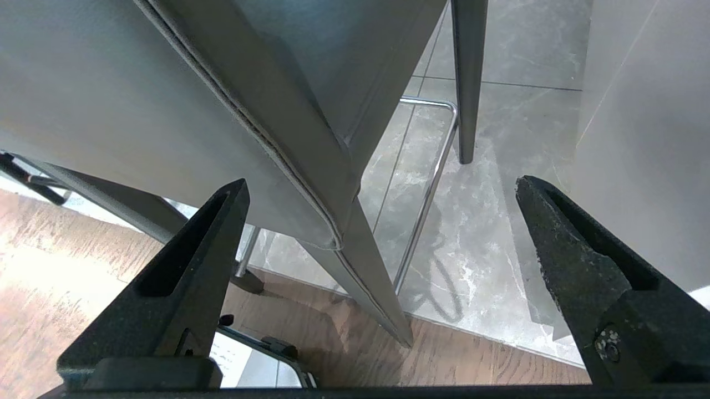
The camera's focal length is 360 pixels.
Am I right that the point at (x=285, y=343) is closer to the camera than the point at (x=379, y=32), or not? no
Estimate depth: the point at (x=278, y=306). In inches, please. about 29.7 in
Where along the depth axis is the point at (x=433, y=139), counting from the camera? In inches, please. about 33.2 in
Could you estimate how far the point at (x=648, y=172) is from the camera? In inches, please. about 12.2 in
So how far away from us is the point at (x=438, y=275) in this picture? In inches, please. about 27.8 in
